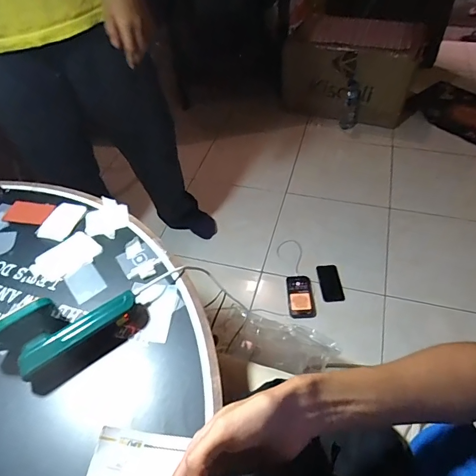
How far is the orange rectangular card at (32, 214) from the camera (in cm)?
71.8
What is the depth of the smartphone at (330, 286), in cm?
122.7
